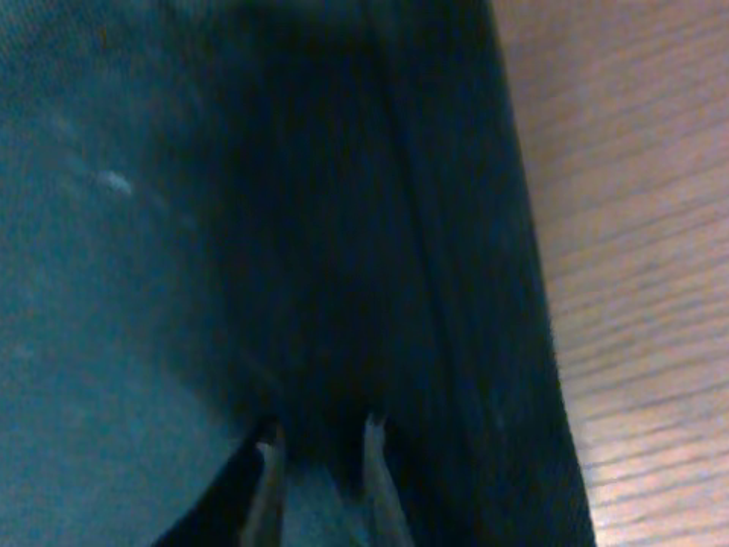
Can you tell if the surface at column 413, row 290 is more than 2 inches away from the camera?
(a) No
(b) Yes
b

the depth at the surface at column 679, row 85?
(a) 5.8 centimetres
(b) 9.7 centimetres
b

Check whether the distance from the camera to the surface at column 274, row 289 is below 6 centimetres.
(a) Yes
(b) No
b

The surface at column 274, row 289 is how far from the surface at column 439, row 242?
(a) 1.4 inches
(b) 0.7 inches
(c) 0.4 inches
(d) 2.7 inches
a

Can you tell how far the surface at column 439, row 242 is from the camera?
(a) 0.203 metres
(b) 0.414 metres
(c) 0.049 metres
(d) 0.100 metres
d

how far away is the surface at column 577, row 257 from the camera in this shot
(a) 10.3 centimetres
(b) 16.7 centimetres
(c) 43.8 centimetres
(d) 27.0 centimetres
a

